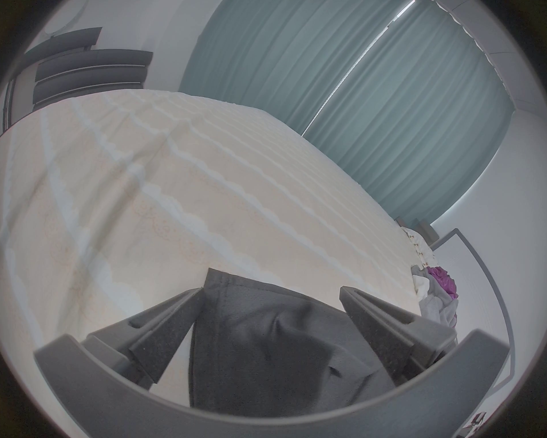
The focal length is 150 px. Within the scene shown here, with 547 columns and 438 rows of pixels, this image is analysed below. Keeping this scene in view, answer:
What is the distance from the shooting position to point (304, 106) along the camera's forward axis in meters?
1.063

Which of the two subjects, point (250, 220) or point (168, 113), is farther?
point (168, 113)

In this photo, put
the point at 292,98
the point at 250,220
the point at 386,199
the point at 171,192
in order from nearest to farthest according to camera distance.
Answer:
the point at 171,192 < the point at 250,220 < the point at 292,98 < the point at 386,199

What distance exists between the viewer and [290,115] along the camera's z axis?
1.141m

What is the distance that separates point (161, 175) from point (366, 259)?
1.150ft

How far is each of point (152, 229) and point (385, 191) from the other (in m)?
1.648

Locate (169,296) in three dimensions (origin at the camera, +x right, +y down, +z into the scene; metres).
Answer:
(-0.066, 0.049, 0.076)

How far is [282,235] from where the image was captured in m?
0.172

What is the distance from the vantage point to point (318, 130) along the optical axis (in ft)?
3.758

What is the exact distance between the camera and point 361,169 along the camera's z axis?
3.920ft

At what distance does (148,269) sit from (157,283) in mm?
11

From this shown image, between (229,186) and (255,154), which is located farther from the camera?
(255,154)

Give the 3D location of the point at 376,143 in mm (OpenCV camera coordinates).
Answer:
(889, -653, 1032)

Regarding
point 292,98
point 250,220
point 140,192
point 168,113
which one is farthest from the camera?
point 292,98

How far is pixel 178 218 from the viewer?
113mm

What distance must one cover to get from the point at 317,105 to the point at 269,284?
1410mm

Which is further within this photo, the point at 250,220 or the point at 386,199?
the point at 386,199

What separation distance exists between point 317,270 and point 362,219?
0.345m

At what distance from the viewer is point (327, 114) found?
1048 millimetres

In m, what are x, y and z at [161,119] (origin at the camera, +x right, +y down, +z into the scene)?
(-0.200, -0.178, 0.192)

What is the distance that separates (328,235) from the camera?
23.2 cm

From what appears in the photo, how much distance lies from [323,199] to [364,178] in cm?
121.1

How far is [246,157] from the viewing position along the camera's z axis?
25.2cm
